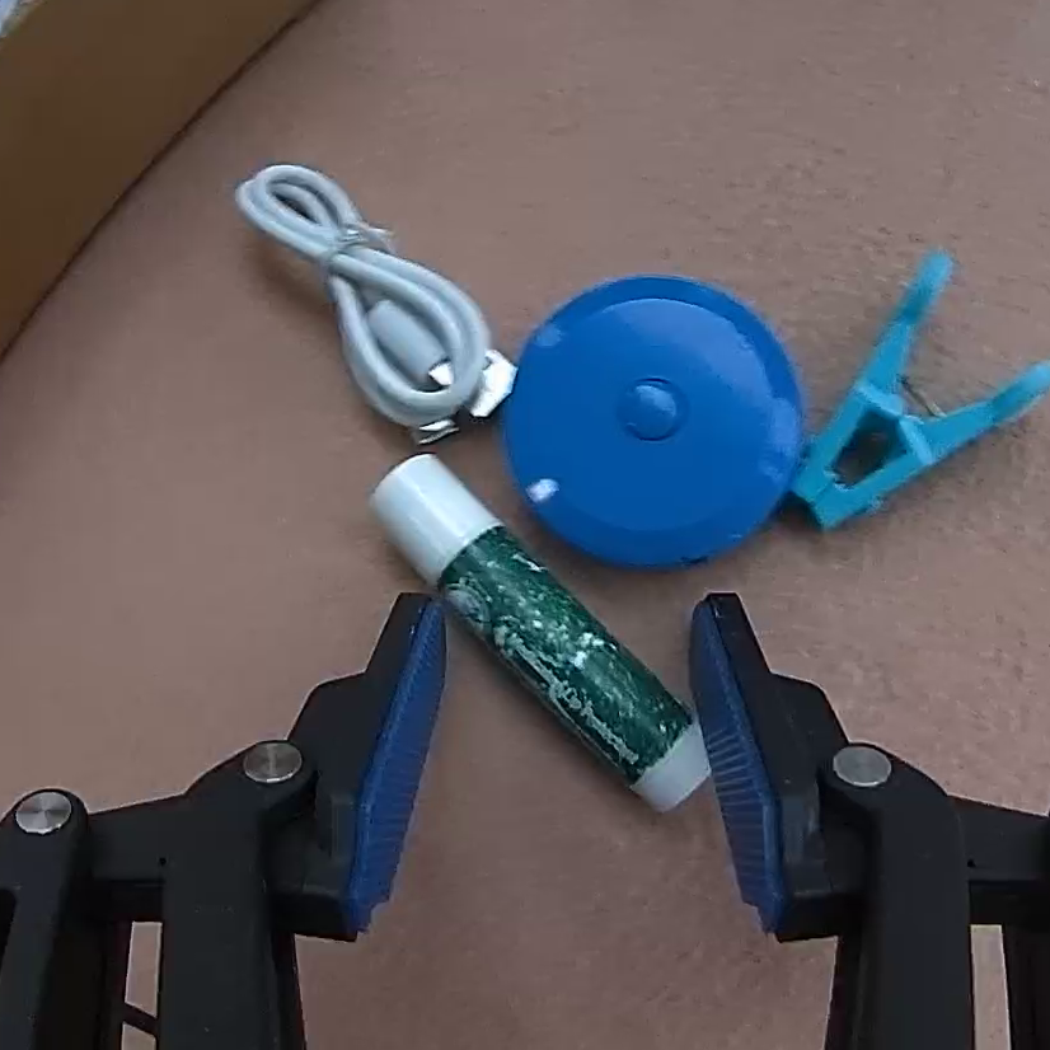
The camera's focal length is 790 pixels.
To centre the light blue plastic clothes peg in a zoomed-in view, which direction should the view window pan, left or right? right
To close the gap between the light blue plastic clothes peg and the blue round tape measure by moving only the light blue plastic clothes peg, which way should the arm slide it in the image, right or left? left
